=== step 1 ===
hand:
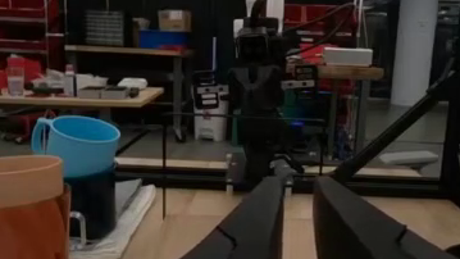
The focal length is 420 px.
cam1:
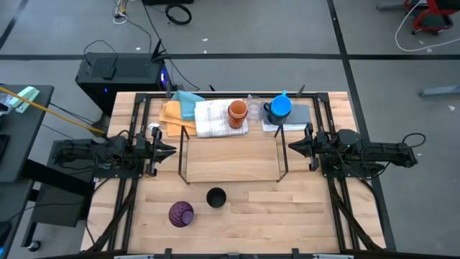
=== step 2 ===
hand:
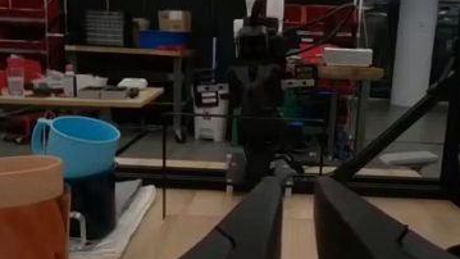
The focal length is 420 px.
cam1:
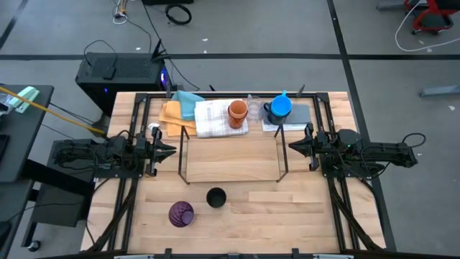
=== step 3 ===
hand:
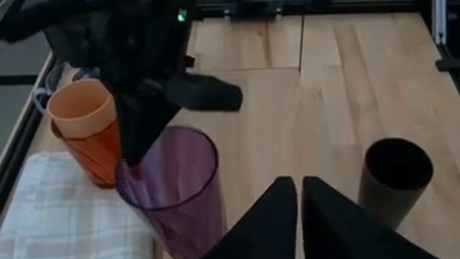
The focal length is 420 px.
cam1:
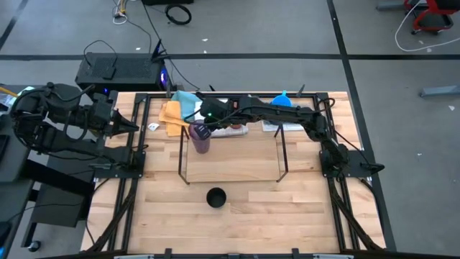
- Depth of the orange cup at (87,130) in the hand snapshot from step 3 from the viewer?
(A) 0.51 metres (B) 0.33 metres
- A
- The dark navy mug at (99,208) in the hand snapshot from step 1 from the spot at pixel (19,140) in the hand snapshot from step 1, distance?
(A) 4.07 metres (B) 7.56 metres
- A
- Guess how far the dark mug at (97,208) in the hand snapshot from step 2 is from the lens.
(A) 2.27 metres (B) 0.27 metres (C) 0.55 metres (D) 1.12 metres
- C
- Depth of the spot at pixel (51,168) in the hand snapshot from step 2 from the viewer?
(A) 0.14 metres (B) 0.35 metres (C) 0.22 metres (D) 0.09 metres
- B
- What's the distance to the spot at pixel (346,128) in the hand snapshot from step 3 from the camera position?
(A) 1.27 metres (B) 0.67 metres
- B
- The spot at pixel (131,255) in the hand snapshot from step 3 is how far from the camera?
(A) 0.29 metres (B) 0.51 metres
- B
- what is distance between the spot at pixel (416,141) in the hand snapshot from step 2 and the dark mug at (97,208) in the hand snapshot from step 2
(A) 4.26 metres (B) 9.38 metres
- A
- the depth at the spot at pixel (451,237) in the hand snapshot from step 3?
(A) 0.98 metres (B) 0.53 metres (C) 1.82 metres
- B
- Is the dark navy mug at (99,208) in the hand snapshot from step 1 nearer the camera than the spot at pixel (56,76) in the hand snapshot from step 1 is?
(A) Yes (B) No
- A
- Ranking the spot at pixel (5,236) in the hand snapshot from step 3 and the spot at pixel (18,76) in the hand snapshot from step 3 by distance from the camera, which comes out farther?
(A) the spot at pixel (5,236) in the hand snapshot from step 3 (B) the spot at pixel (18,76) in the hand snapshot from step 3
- B
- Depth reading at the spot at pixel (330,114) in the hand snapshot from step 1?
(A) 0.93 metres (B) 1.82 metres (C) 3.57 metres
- C
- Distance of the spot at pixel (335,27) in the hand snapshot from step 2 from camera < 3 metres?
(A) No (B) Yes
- A
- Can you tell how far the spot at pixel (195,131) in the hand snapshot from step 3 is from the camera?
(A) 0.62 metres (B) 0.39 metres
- B
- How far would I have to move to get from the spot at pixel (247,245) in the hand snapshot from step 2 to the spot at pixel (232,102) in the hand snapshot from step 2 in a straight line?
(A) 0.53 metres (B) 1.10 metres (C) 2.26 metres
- A
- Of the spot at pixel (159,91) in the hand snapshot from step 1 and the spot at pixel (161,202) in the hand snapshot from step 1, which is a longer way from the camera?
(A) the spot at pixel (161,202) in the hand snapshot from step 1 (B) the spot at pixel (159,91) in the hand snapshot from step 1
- B
